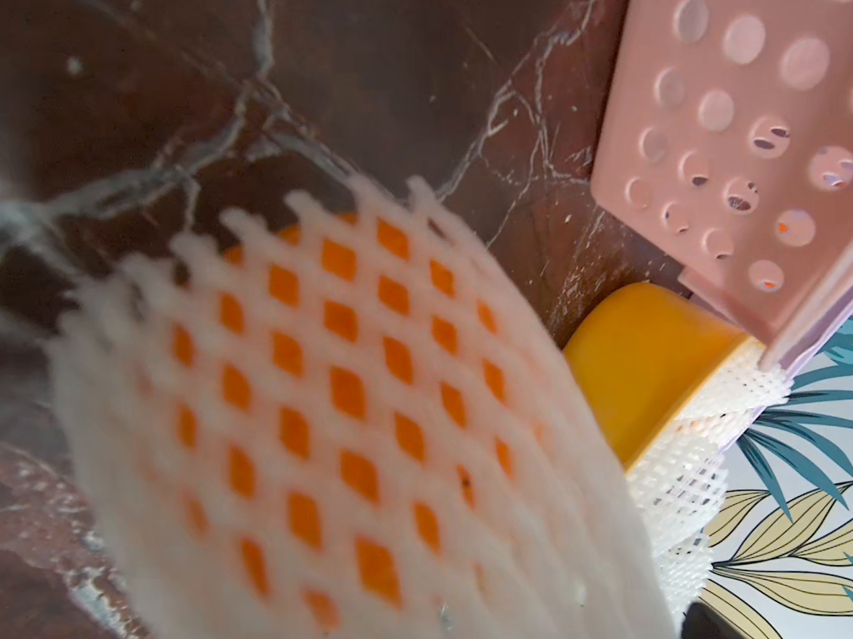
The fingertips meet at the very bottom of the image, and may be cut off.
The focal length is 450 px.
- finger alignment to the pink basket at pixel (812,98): right 75 mm / up 93 mm
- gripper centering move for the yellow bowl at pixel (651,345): right 89 mm / up 3 mm
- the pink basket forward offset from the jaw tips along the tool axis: 47 mm
